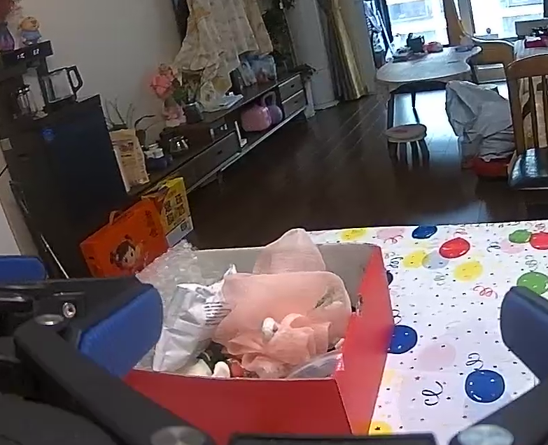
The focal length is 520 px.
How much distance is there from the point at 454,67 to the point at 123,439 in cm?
359.7

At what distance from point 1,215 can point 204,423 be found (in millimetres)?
1864

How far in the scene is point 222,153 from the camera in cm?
347.2

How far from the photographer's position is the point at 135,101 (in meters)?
3.148

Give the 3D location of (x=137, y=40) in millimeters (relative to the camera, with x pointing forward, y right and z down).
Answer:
(3141, -901, -1141)

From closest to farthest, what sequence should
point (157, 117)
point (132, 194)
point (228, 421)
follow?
point (228, 421) → point (132, 194) → point (157, 117)

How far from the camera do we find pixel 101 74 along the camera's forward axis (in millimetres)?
2873

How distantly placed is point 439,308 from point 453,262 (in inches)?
4.02

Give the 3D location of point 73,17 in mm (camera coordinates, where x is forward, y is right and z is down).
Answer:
(2635, -1163, -1115)

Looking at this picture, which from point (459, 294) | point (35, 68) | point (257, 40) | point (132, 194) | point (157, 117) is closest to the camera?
point (459, 294)

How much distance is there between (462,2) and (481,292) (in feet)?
15.690

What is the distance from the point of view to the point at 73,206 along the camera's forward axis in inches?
89.96

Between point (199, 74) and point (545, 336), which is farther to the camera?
point (199, 74)

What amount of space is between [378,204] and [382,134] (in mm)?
1249

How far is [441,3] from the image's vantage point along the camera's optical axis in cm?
453.2

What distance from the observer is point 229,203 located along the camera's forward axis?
3197mm

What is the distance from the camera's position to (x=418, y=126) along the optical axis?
3172mm

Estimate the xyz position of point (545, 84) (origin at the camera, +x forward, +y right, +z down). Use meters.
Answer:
(1.639, 0.966, -0.486)

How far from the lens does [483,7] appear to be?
4443mm

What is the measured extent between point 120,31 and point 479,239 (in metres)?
2.887

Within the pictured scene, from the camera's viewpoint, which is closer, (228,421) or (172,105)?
(228,421)

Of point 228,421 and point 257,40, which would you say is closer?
point 228,421

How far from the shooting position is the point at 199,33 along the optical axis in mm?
3551
